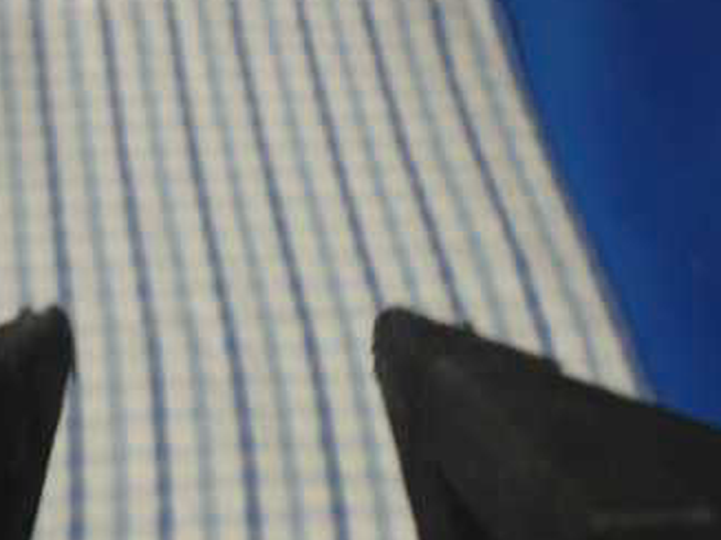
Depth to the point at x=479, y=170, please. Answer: about 0.528 metres
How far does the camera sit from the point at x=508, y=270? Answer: about 0.502 metres
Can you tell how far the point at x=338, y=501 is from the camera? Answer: about 0.438 metres
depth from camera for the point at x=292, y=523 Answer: about 0.431 metres
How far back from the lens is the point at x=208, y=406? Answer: about 0.451 metres
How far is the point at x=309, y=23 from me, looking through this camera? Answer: about 0.564 metres
